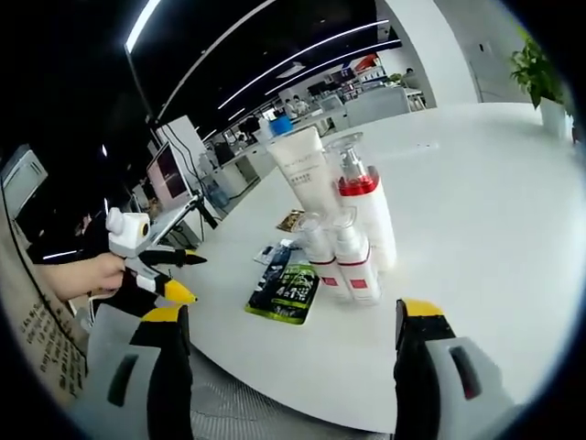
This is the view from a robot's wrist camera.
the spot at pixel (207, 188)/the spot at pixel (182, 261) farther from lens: The spot at pixel (207, 188)
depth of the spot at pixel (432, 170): 32.2 cm
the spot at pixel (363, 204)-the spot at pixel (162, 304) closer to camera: The spot at pixel (363, 204)
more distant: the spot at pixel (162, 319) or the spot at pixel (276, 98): The spot at pixel (276, 98)
